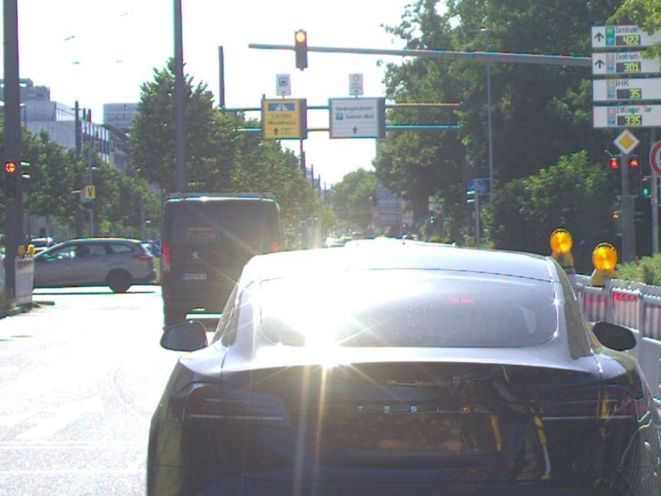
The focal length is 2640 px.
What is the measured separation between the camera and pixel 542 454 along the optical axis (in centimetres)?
895

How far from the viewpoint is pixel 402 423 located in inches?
343

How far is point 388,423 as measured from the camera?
8993mm

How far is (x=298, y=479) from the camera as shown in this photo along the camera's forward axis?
8994 millimetres

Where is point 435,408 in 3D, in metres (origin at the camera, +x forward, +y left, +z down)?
(8.93, -0.36, 0.54)

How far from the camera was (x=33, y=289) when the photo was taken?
53638 millimetres

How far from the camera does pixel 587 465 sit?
8955 mm

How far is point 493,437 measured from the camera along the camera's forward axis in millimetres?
9024

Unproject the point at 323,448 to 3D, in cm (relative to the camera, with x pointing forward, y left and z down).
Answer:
(893, 2, 67)

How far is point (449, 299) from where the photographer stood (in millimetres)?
9773

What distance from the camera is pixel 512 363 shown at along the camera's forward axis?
9.11 meters

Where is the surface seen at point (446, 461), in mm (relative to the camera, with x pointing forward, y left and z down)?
(9047, -398, 730)

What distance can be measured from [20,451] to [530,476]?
9527 mm
